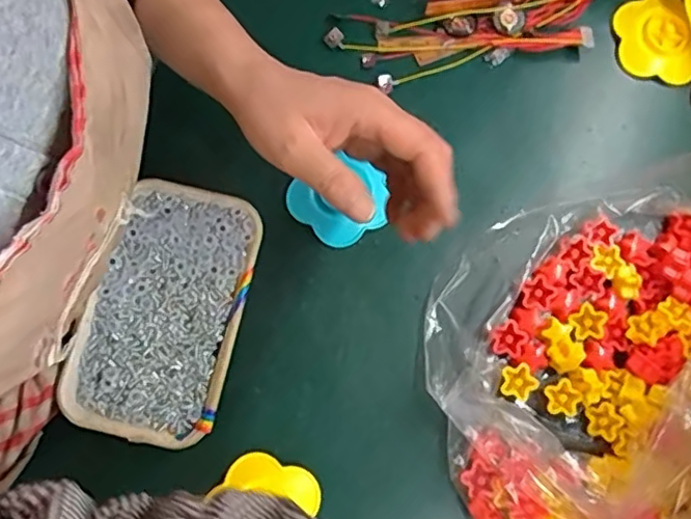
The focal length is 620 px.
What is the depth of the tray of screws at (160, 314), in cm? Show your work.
Opposite edges: (193, 186), (126, 439)
Real span ≈ 18.7 cm
Span in the image = √((193 − 126)² + (439 − 186)²) = 262 px
Depth = focal length × real span ÷ span in the image = 620 × 18.7 ÷ 262 = 44.3 cm
